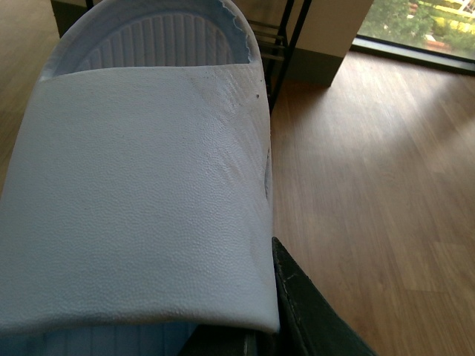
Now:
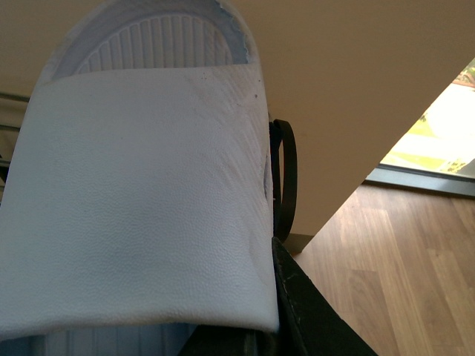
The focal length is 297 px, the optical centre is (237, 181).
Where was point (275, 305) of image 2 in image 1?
on the gripper
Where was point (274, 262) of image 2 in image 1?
on the gripper
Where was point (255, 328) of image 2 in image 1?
on the gripper
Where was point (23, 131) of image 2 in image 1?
moved
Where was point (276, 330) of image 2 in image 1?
on the gripper
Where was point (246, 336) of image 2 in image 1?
on the gripper
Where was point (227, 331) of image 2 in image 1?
on the gripper
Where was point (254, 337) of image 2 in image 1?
on the gripper
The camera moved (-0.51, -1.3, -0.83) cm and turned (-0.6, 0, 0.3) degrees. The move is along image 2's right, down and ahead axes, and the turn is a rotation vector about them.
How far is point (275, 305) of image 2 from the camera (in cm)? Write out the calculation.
In image 1: it moves with the camera, so can't triangulate
Estimated depth: about 7.0 cm
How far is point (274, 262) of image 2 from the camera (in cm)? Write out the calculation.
In image 1: it moves with the camera, so can't triangulate
Estimated depth: about 7.7 cm
